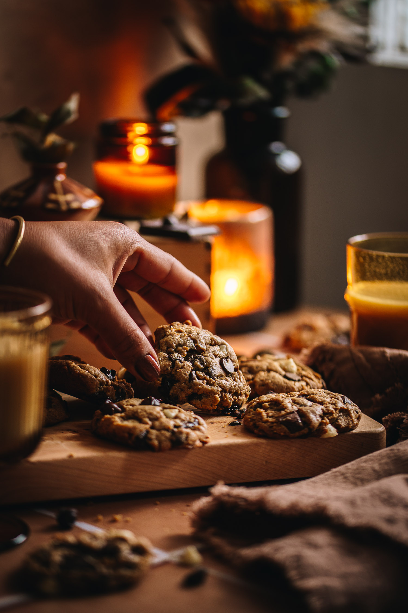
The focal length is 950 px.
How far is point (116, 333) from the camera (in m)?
0.44
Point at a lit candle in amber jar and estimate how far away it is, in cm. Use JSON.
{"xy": [239, 262], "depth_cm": 76.2}
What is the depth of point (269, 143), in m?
0.82
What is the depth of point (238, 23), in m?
0.79
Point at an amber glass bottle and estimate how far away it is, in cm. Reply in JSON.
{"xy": [264, 184], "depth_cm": 83.0}
